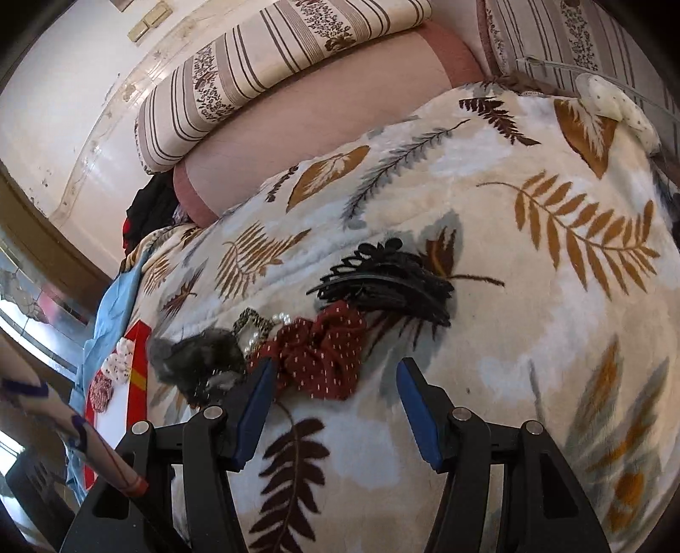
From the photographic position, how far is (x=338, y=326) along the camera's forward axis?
17.4 cm

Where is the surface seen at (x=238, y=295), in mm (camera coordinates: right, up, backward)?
(-117, -1, -301)

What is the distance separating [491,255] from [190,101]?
0.61 metres

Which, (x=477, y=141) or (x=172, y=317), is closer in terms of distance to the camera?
(x=477, y=141)

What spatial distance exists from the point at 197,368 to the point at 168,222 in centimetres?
68.2

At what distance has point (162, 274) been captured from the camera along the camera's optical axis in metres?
0.53

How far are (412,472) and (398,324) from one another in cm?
10.0

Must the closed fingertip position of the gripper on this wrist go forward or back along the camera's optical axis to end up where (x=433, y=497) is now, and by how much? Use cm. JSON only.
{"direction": "back", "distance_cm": 3.0}

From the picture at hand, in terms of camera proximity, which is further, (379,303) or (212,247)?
(212,247)

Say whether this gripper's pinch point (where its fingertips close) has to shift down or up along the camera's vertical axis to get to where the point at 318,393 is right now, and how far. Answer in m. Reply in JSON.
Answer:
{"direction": "down", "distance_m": 0.026}

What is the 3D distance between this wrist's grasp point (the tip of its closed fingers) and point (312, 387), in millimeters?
40

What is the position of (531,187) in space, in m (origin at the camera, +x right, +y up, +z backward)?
(0.178, 0.097, -0.174)

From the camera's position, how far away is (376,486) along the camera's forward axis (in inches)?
4.62

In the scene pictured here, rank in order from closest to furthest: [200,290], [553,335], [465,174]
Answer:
[553,335], [465,174], [200,290]

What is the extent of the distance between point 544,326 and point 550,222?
0.307 ft

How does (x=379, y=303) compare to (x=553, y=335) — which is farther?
(x=379, y=303)

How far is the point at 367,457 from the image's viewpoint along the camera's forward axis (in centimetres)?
13.2

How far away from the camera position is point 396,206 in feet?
0.82

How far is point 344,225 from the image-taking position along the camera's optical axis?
0.27m

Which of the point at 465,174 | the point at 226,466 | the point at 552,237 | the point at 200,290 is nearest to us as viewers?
the point at 226,466

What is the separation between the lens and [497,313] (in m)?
0.14

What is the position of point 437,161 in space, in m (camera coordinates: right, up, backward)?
(0.118, 0.153, -0.257)

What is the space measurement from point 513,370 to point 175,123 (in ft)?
2.20

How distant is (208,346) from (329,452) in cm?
10.5

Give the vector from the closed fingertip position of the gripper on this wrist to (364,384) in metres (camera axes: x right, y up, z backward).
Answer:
(0.018, -0.023, -0.035)

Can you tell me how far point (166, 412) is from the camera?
246 millimetres

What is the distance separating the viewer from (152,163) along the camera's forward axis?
1.490 feet
